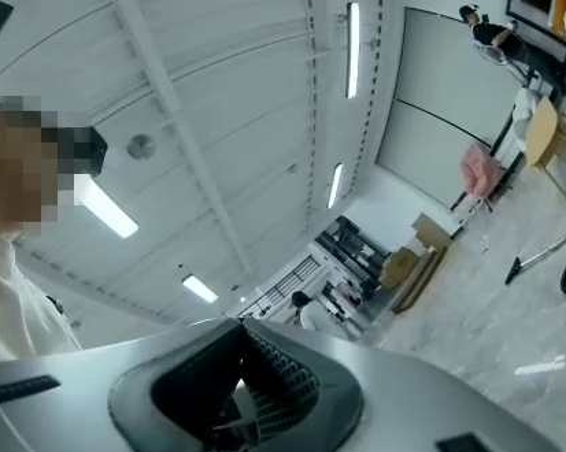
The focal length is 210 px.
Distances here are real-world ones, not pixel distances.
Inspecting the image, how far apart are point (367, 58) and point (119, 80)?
148.36 inches

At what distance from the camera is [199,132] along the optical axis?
1.764 m

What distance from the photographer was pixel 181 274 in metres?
2.887

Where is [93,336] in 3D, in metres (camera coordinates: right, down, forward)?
(-2.716, 1.721, 2.076)

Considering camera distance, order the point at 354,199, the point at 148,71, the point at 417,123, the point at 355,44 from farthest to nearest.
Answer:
the point at 354,199 → the point at 417,123 → the point at 355,44 → the point at 148,71

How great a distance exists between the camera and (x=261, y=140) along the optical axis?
242.7cm

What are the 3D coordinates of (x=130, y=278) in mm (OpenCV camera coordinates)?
(-1940, 717, 2188)

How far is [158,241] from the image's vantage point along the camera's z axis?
7.169ft

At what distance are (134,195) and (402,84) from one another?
15.912 ft

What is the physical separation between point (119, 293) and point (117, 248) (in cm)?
88.0

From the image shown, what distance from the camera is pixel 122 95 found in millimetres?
1072

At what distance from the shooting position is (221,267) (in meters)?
3.549

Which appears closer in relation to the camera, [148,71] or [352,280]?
[148,71]

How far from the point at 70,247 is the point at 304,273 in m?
5.421

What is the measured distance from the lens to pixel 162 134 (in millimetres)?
1501

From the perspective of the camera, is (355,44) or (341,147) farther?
(341,147)

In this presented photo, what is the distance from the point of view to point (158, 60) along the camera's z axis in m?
0.993

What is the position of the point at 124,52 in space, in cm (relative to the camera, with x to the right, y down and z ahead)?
(-103.9, -122.8, 89.4)

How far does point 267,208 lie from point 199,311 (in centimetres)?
273.4

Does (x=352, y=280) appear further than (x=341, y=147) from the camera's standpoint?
Yes

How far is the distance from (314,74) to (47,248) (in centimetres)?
363.4

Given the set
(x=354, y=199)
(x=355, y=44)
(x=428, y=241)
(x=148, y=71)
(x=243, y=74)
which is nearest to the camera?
(x=148, y=71)

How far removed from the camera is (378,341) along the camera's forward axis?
3670 mm
